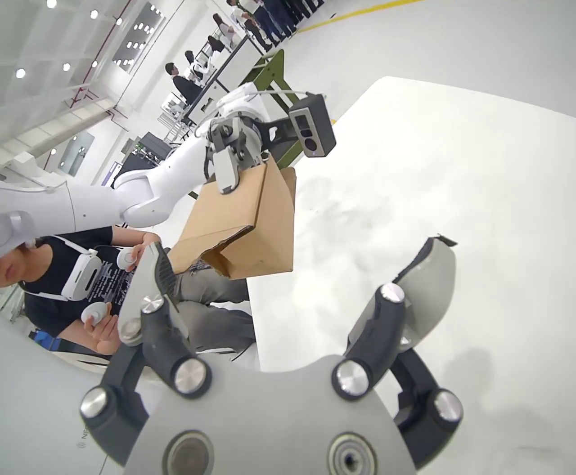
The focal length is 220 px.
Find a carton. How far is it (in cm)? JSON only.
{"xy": [243, 231], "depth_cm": 17.7}
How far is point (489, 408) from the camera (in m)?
0.174
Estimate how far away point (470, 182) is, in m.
0.281
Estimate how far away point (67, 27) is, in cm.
355.6
